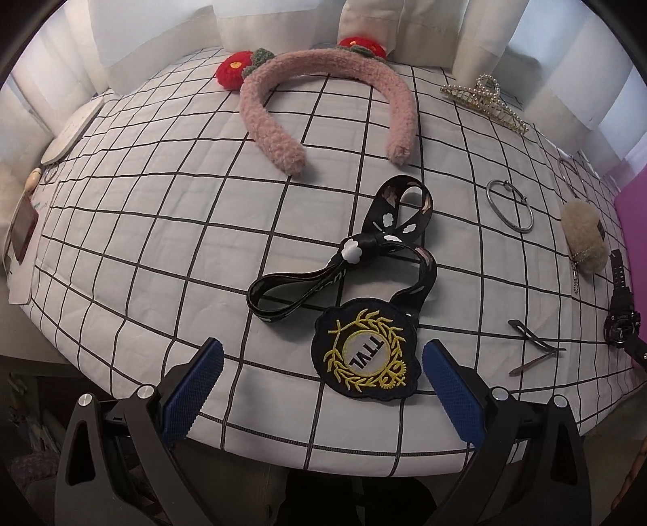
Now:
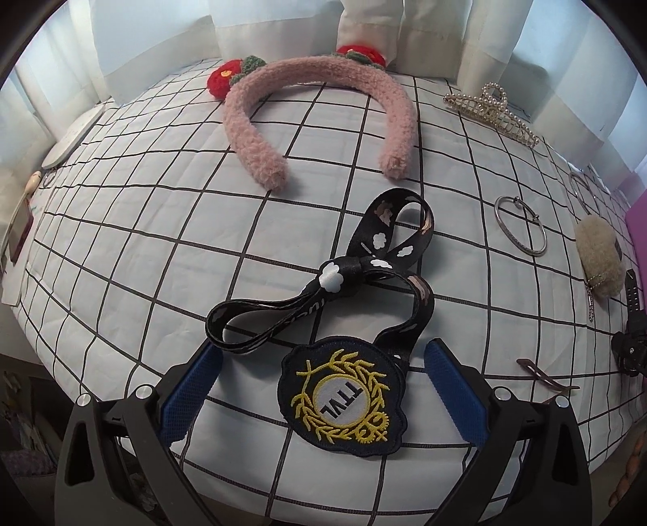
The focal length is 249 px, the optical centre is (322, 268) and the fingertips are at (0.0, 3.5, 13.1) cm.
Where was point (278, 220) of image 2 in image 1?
[300, 202]
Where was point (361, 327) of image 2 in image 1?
[378, 291]
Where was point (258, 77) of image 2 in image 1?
[269, 69]
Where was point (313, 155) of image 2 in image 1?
[326, 143]
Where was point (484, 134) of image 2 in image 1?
[477, 122]
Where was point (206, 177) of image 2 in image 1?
[227, 164]
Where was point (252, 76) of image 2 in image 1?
[263, 68]
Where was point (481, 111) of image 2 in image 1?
[475, 100]
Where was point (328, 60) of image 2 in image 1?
[333, 52]
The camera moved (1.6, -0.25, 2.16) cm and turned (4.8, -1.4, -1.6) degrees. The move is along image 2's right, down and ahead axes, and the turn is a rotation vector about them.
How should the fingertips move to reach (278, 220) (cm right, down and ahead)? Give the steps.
In image 1: (300, 202)
Lens distortion: small
Without the rotation = (300, 202) rotated by (-4.8, 1.4, 1.6) degrees = (308, 223)
Shift in x = 308 - 278 = 30 px
Pixels from centre = 308 - 322 = -14 px
Depth = (focal length × move right - pixels from centre × move ahead) / shift = (249 × 1.6 - (-14) × 2.16) / 30 = (398.4 - (-30.24)) / 30 = 428.64 / 30 = 14.3 cm
Right of the camera ≈ -2.6 cm
Down from the camera ≈ -2.9 cm
Offset = (right, down, depth) - fingertips = (-2.6, -2.9, 14.3) - (0.0, 3.5, 13.1) = (-2.6, -6.4, 1.2) cm
If I closed now, would that point be between the fingertips? no
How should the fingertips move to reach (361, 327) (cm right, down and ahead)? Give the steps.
In image 1: (378, 291)
Lens distortion: small
Without the rotation = (378, 291) rotated by (-4.8, 1.4, 1.6) degrees = (384, 314)
Shift in x = 384 - 361 = 23 px
Pixels from centre = 384 - 322 = 62 px
Depth = (focal length × move right - pixels from centre × move ahead) / shift = (249 × 1.6 - 62 × 2.16) / 23 = (398.4 - 133.92) / 23 = 264.48 / 23 = 11.5 cm
Right of the camera = (x - centre x) × depth / focal length = (361 - 322) × 11.5 / 249 = 1.8 cm
Down from the camera = (y - centre y) × depth / focal length = (327 - 268) × 11.5 / 249 = 2.7 cm
Offset = (right, down, depth) - fingertips = (1.8, 2.7, 11.5) - (0.0, 3.5, 13.1) = (1.8, -0.8, -1.6) cm
If I closed now, would that point be between the fingertips? maybe
